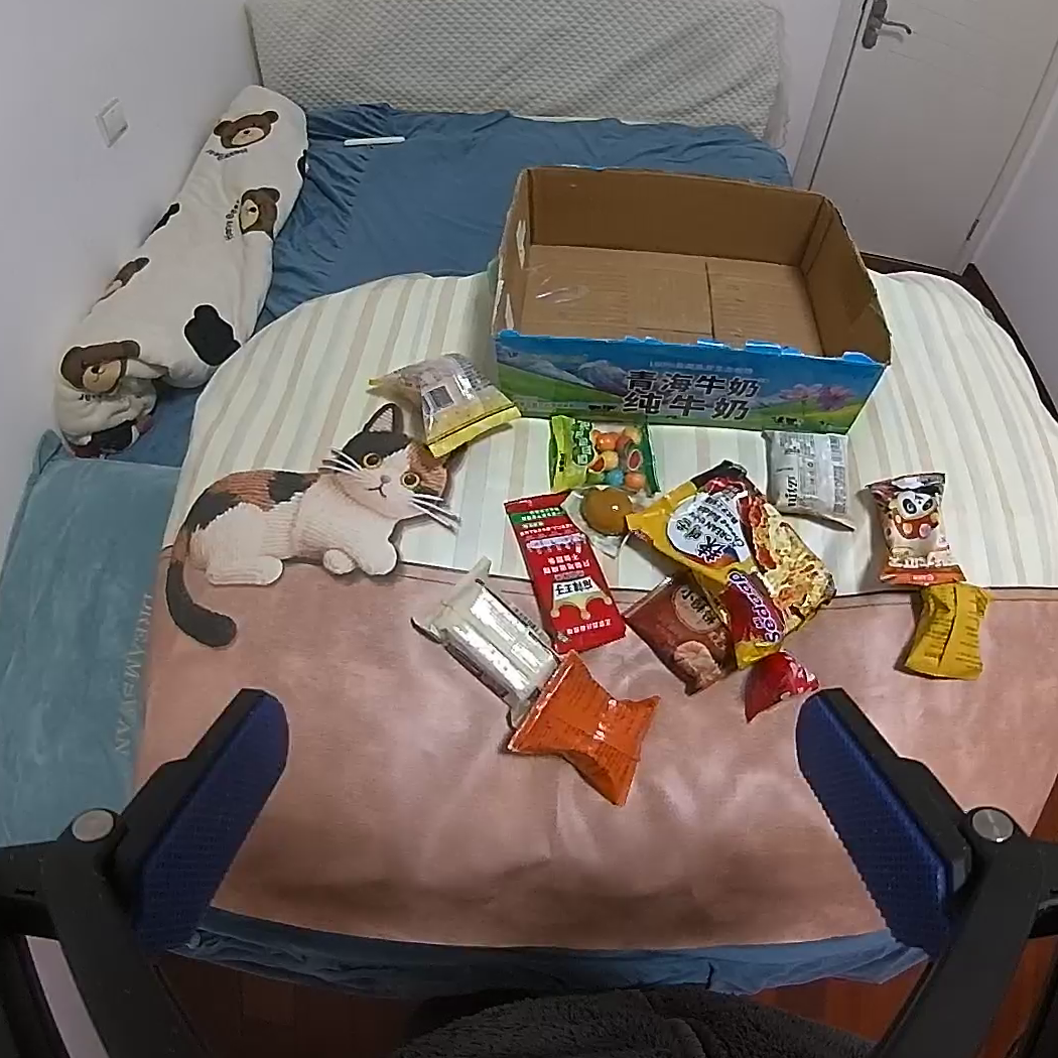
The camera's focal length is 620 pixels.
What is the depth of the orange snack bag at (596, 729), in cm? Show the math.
Actual span ≈ 8.2 cm
Edges: (537, 699), (639, 751)
Span in the image = √((639 − 537)² + (751 − 699)²) = 114 px
Depth = focal length × actual span ÷ span in the image = 620 × 8.2 ÷ 114 = 44.6 cm
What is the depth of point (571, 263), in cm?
64.7
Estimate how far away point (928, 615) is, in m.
0.44
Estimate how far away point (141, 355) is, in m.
0.86
